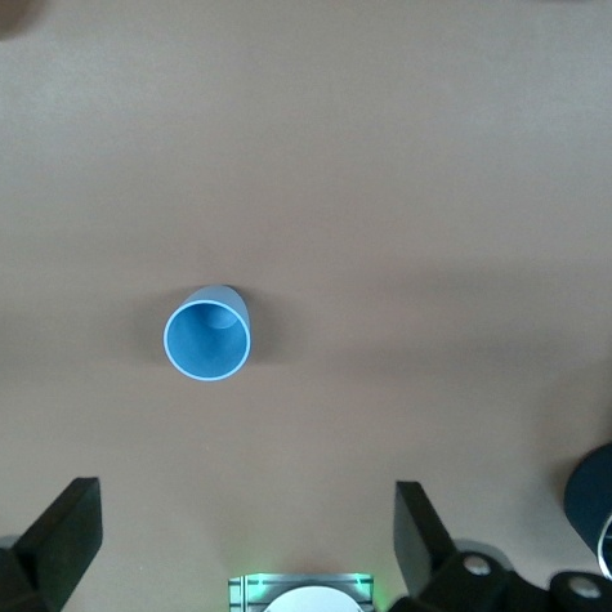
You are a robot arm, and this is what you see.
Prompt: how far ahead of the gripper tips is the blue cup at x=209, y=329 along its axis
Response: 0.386 m

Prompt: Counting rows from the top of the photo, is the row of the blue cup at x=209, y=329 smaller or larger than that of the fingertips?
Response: smaller

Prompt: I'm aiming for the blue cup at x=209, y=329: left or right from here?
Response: left

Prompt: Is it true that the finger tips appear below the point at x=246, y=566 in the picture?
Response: no

